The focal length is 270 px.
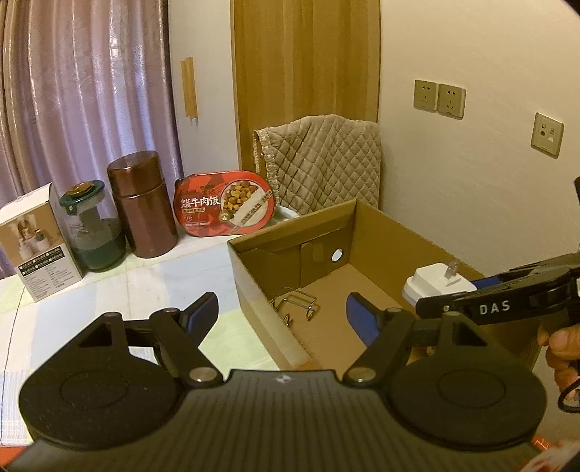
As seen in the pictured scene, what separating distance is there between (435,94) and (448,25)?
222 millimetres

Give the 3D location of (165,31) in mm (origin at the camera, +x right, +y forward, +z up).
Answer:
(-555, 924, 934)

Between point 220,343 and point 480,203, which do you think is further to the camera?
point 480,203

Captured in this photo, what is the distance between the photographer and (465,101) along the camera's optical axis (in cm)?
54.3

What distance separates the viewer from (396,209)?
890 mm

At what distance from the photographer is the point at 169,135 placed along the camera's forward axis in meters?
1.219

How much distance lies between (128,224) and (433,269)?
1.650ft

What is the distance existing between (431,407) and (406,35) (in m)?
0.901

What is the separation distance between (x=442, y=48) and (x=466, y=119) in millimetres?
214

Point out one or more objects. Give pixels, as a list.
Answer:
- wire rack (309, 308)

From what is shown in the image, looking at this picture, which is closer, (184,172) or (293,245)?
(293,245)

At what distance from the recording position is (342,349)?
0.328 meters

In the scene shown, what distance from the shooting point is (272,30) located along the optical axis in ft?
1.671

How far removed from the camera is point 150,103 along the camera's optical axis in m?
1.125

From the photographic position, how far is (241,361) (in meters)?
0.319

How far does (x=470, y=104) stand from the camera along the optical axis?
0.535m

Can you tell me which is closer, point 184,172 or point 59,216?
point 59,216

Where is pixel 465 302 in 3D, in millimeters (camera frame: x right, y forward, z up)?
(125, 151, -49)
